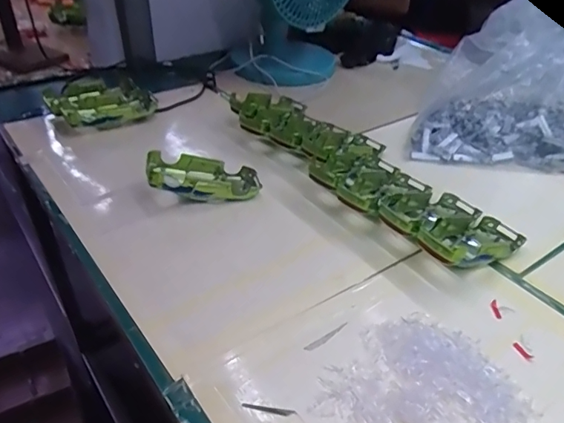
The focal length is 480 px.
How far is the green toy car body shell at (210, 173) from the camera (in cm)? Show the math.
Opposite edges: (145, 168), (259, 191)
True size ~ 13.8 cm
Size in the image = sqrt((259 - 145)**2 + (191 - 168)**2) = 116 px
Distance = focal length * true size / size in the image = 480 * 13.8 / 116 = 57.1 cm
